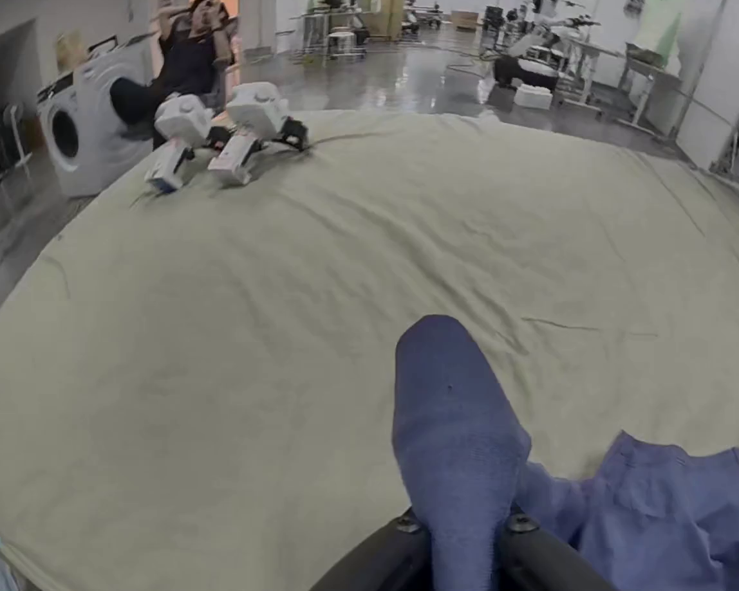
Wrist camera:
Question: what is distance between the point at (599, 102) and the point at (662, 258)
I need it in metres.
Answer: Close to 4.366m.

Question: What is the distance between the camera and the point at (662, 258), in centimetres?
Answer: 44.8cm or so.

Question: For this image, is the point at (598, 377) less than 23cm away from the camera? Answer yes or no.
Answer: no

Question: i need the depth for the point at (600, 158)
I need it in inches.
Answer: Estimated at 29.6in.

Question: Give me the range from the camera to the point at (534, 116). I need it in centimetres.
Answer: Somewhere near 268.9cm.

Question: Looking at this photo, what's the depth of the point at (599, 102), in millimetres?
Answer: I'd say 3429mm.

